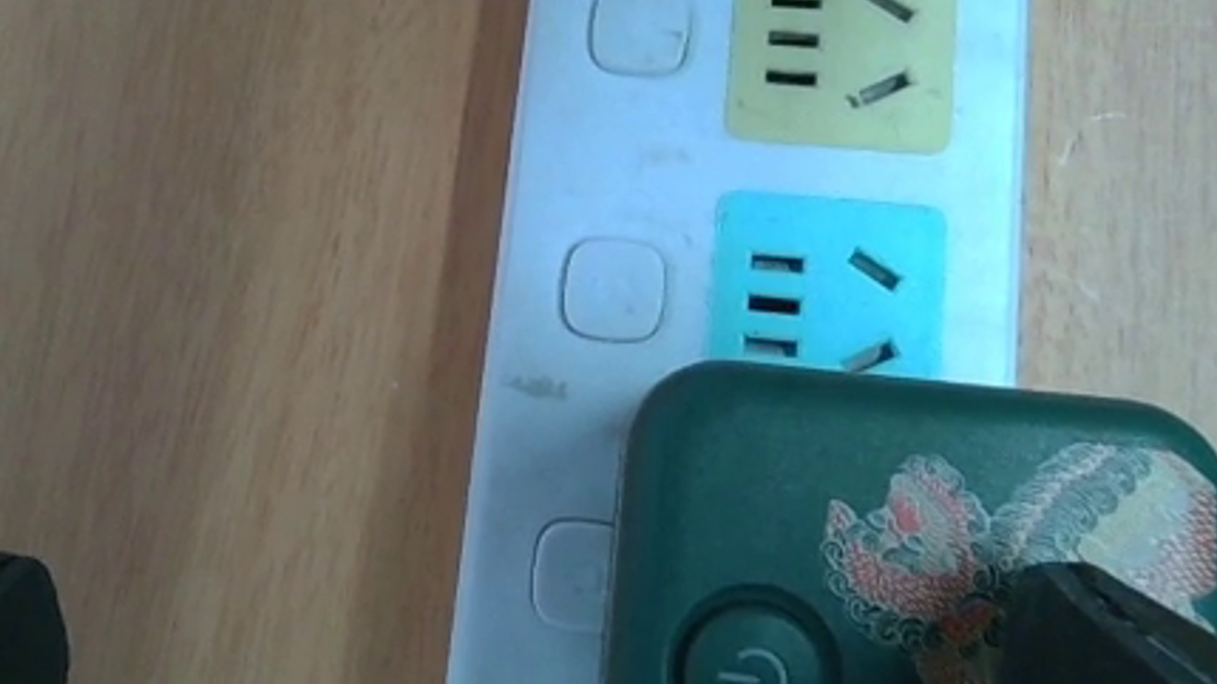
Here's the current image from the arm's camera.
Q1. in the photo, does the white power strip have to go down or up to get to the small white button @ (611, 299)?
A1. down

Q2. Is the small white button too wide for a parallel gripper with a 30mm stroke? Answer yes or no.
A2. no

